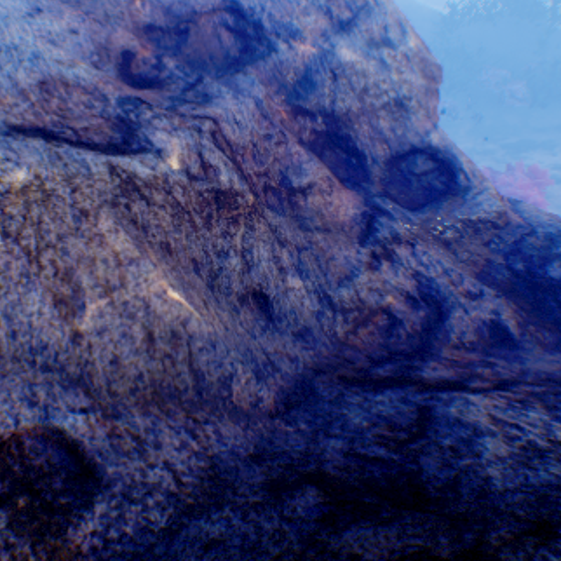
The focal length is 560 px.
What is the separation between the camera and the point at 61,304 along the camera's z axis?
274 centimetres

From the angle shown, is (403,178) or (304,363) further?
(403,178)

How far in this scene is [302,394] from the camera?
10.9 ft

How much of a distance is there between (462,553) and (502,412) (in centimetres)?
143

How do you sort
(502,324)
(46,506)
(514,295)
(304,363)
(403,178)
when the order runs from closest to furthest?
1. (46,506)
2. (304,363)
3. (502,324)
4. (514,295)
5. (403,178)

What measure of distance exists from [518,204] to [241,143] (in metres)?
3.22

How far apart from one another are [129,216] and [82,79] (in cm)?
133

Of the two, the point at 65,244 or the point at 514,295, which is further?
the point at 514,295

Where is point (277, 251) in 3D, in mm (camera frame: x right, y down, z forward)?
(-26, -223, 3965)

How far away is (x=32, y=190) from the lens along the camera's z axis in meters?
2.73

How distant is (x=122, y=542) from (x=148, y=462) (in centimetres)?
42

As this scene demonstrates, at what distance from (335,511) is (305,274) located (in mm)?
2091

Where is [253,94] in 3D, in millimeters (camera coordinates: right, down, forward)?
(-238, -1617, 4657)

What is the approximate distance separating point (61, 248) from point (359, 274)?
2.29 metres

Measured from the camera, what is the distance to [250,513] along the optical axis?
2350 millimetres

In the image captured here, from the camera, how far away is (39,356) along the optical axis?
2.64 meters

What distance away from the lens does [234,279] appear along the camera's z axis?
3756 millimetres

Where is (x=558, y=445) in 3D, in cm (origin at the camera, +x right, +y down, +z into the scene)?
(121, 70, 260)

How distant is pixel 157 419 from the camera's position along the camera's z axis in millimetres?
2777

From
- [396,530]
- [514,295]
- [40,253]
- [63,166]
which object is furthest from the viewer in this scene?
[514,295]

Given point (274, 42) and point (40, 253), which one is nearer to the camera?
point (40, 253)

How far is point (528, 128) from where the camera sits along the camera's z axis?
18788 millimetres

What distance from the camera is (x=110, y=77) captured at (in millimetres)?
4201
